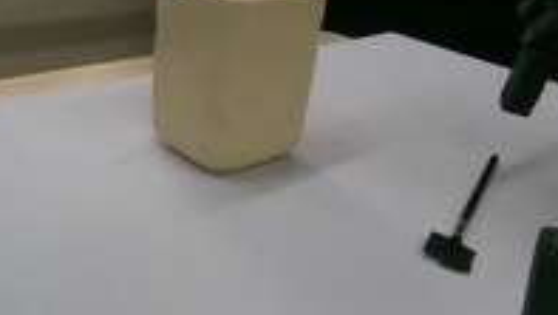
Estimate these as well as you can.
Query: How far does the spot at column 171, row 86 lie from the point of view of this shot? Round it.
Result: 39 cm
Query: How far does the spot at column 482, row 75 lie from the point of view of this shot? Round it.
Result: 67 cm
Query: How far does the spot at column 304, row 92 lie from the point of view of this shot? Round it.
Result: 40 cm
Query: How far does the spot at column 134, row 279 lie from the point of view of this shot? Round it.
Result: 28 cm
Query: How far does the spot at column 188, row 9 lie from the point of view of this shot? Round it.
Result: 36 cm
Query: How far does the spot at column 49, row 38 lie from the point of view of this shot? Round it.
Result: 165 cm
